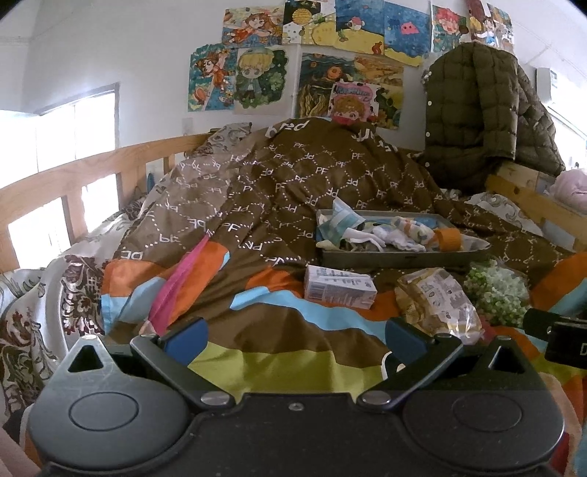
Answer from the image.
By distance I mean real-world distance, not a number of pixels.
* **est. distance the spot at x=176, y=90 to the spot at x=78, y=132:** 30 in
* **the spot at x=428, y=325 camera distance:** 13 in
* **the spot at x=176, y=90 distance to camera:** 46 in
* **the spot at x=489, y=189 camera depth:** 31 in
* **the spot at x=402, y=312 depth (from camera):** 16 in
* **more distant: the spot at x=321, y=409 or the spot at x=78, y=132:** the spot at x=78, y=132
